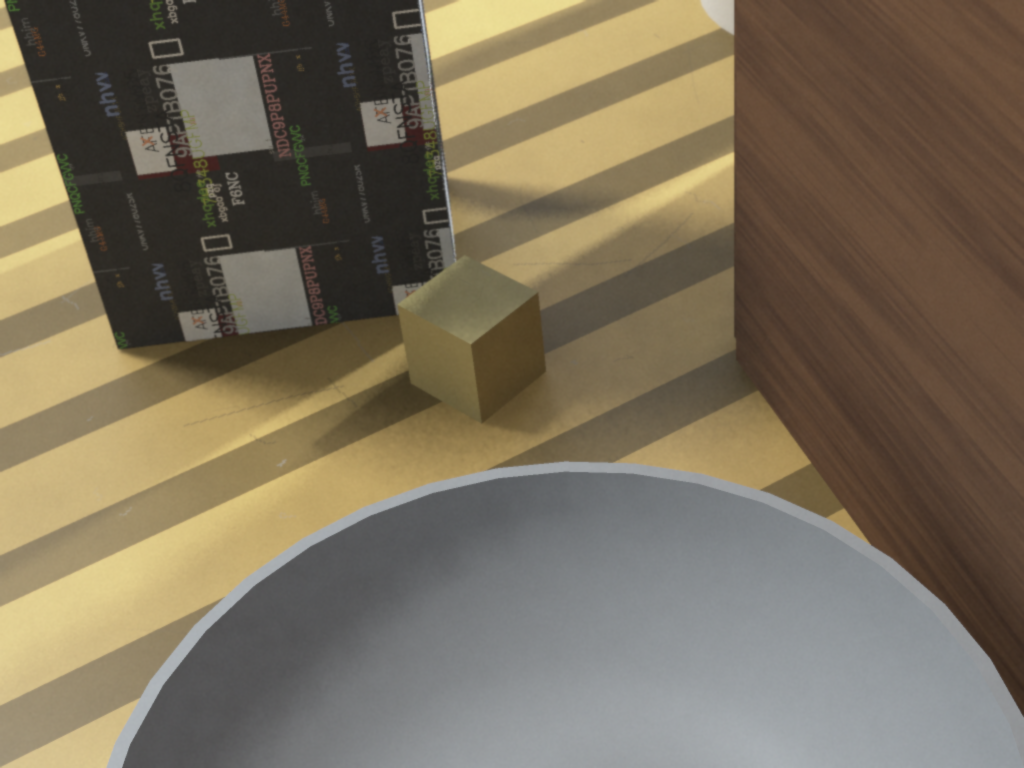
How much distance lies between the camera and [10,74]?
1.901 feet

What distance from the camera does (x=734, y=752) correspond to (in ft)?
1.120

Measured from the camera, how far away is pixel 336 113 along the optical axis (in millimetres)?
418

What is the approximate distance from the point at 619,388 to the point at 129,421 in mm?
129

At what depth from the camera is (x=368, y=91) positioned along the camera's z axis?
16.30 inches

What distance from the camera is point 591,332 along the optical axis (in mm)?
451

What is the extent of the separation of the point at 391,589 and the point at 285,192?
0.125m

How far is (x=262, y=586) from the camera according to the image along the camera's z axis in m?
0.341

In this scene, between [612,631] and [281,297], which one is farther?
[281,297]

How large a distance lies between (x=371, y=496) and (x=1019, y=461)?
0.167 m

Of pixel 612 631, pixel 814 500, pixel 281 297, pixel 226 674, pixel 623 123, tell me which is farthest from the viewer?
pixel 623 123

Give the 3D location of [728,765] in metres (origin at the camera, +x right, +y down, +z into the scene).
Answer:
(0.044, 0.078, 0.340)

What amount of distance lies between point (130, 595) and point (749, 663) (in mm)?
148

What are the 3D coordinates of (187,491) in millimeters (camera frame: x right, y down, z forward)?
(-81, 27, 419)

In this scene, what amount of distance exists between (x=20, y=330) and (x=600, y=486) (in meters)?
0.200

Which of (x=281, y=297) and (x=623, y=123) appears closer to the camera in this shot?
(x=281, y=297)

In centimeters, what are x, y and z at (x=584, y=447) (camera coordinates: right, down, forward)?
(1.8, 1.6, 41.8)

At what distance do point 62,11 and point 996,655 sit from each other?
10.01 inches

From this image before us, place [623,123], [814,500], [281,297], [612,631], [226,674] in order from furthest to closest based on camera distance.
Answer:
1. [623,123]
2. [281,297]
3. [814,500]
4. [612,631]
5. [226,674]

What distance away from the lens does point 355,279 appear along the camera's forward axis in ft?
1.485

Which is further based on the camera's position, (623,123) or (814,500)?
(623,123)

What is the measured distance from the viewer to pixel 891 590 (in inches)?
12.90

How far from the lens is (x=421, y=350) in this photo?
428 mm
